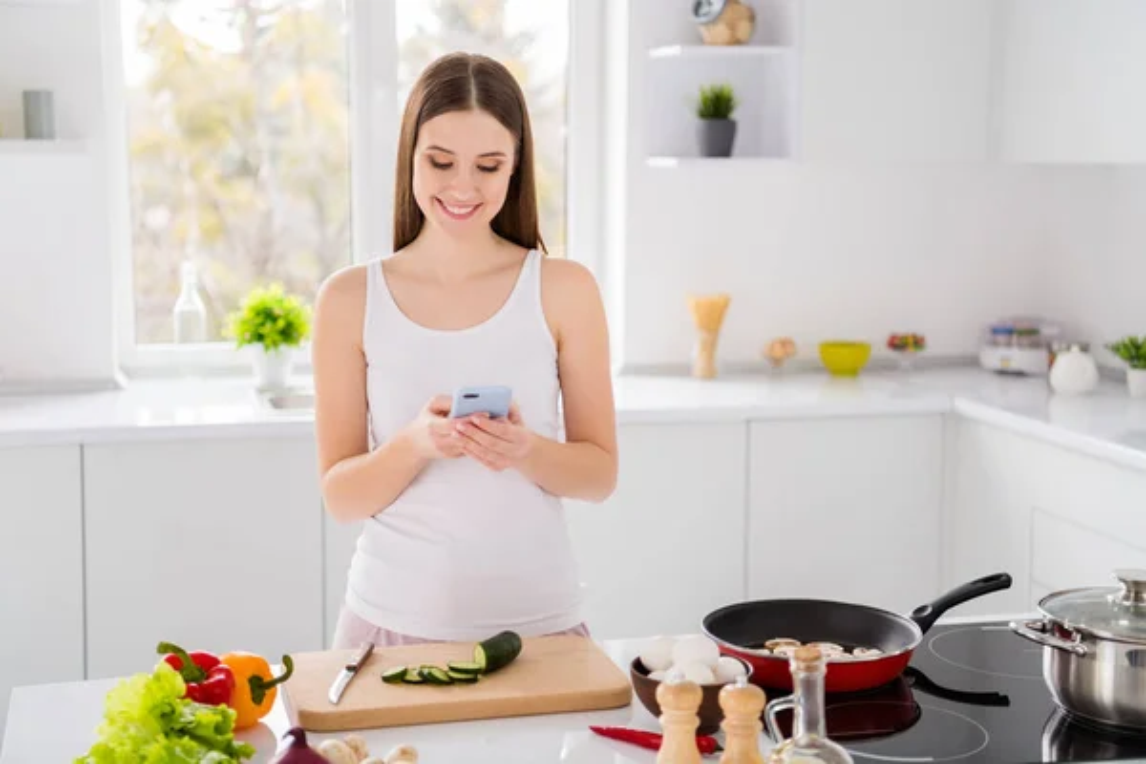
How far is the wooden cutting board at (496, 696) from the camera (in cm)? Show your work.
Opposite edges: (282, 694), (620, 669)
Actual size ≈ 36.5 cm
Apparent size = sqrt((620 - 282)^2 + (694 - 669)^2) = 339 px
Focal length ≈ 1600 px
Depth = focal length * actual size / apparent size = 1600 * 36.5 / 339 = 172.3 cm
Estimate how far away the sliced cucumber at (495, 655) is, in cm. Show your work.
Opposite edges: (475, 661), (521, 638)
Actual size ≈ 5.7 cm
Apparent size = sqrt((521 - 475)^2 + (661 - 638)^2) = 51 px
Depth = focal length * actual size / apparent size = 1600 * 5.7 / 51 = 178.8 cm
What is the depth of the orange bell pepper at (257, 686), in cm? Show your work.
Opposite edges: (244, 651), (244, 730)
Actual size ≈ 8.1 cm
Apparent size = 730 - 651 = 79 px
Depth = focal length * actual size / apparent size = 1600 * 8.1 / 79 = 164.1 cm
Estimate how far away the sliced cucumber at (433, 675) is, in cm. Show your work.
Opposite edges: (419, 674), (451, 676)
Actual size ≈ 3.5 cm
Apparent size = sqrt((451 - 419)^2 + (676 - 674)^2) = 32 px
Depth = focal length * actual size / apparent size = 1600 * 3.5 / 32 = 175.0 cm
